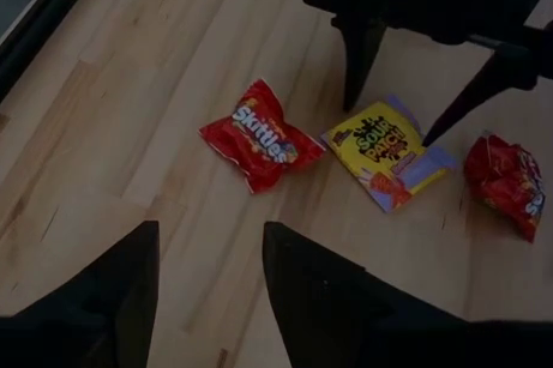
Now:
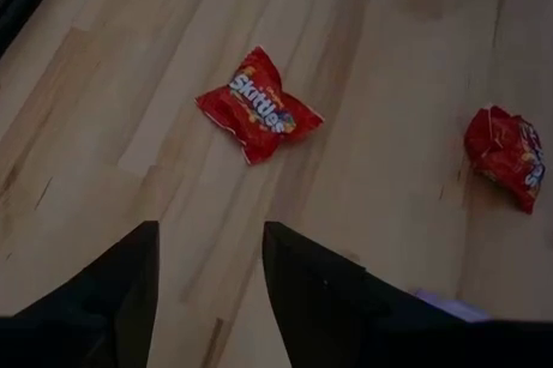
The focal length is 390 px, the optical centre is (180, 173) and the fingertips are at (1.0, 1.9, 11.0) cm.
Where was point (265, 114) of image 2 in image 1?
[268, 145]
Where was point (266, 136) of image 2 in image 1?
[269, 165]
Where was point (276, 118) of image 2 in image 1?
[278, 148]
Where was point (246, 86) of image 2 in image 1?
[248, 118]
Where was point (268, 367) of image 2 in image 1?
out of view
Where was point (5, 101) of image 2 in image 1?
[13, 133]
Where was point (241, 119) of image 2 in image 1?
[244, 149]
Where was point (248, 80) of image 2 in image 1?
[251, 112]
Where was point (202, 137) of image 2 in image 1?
[205, 167]
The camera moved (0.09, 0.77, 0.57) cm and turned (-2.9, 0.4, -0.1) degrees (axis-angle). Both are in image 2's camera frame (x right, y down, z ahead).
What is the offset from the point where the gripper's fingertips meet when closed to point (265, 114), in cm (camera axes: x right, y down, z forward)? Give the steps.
Match in image 1: (268, 145)
Lens distortion: small
With the camera's turn undone = (268, 145) rotated by (2.9, -0.4, 0.1) degrees = (266, 125)
Disparity in y = 125 - 114 = 11 px
Pixels from centre = 125 - 173 = -48 px
Depth = (focal length × move down - pixels from centre × move ahead) / disparity = (390 × 0.77 - (-48) × 0.57) / 11 = (300.3 - (-27.36)) / 11 = 327.66 / 11 = 29.8 cm
Right of the camera = (x - centre x) × depth / focal length = (265 - 180) × 29.8 / 390 = 6.5 cm
Down from the camera = (y - centre y) × depth / focal length = (114 - 173) × 29.8 / 390 = -4.5 cm
Offset = (right, down, depth) - fingertips = (6.5, -4.5, 29.8) - (1.0, 1.9, 11.0) = (5.5, -6.4, 18.8) cm
Would closing now pinch that exact spot? no
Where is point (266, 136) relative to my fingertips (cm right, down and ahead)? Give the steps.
Match in image 1: (269, 165)
Lens distortion: small
With the camera's turn undone = (269, 165) rotated by (2.9, -0.4, 0.1) degrees = (266, 145)
Disparity in y = 145 - 136 = 9 px, too small to triangulate
Depth ≈ 29.5 cm
Right of the camera = (x - centre x) × depth / focal length = (266 - 180) × 29.5 / 390 = 6.5 cm
Down from the camera = (y - centre y) × depth / focal length = (136 - 173) × 29.5 / 390 = -2.8 cm
Offset = (right, down, depth) - fingertips = (6.5, -2.8, 29.5) - (1.0, 1.9, 11.0) = (5.5, -4.7, 18.5) cm
Would closing now pinch that exact spot? no
